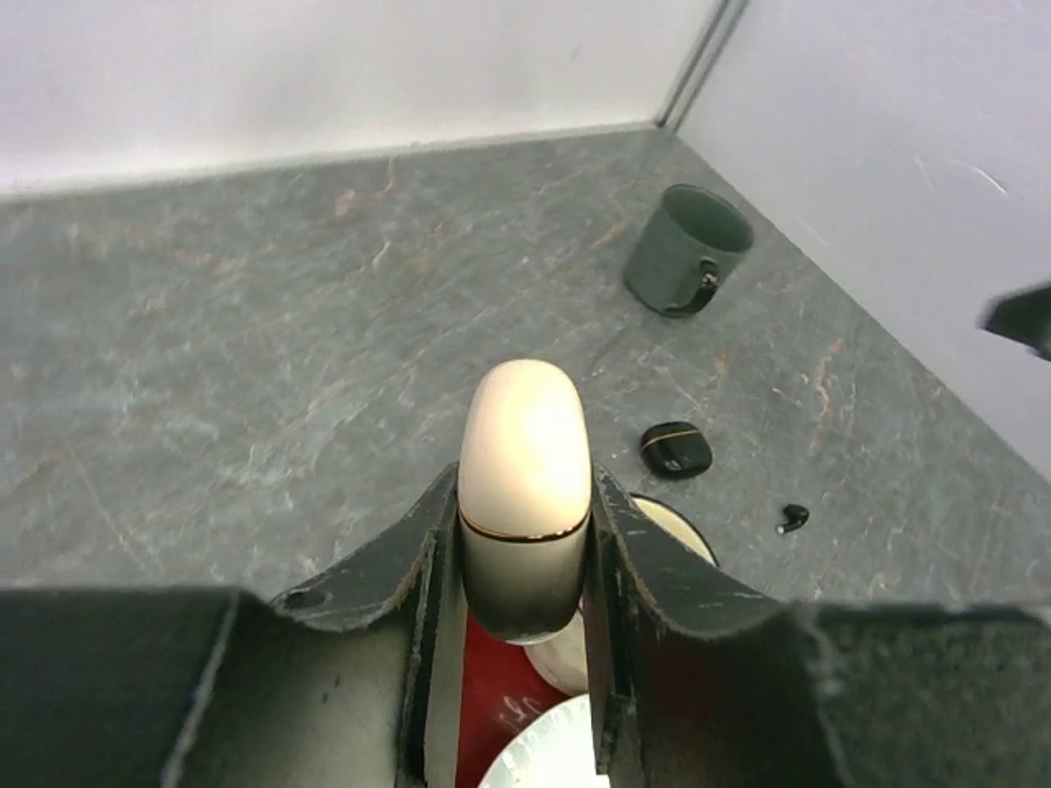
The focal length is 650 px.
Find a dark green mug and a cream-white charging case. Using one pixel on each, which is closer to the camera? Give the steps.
Dark green mug: pixel (687, 250), depth ~ 53.5 cm
Cream-white charging case: pixel (526, 468), depth ~ 10.3 cm
Compare the depths: 10.3 < 53.5
Answer: cream-white charging case
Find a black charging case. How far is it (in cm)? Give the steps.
Location: (675, 448)
Opposite edges: (641, 455), (708, 446)
Apparent span = sqrt((708 - 641)**2 + (455 - 446)**2) = 68 px
Physical span ~ 5.3 cm
Distance = focal length * physical span / apparent span = 650 * 5.3 / 68 = 50.7 cm
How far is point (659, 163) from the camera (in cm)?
78.1
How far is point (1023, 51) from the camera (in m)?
0.595
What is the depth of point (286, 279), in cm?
47.3
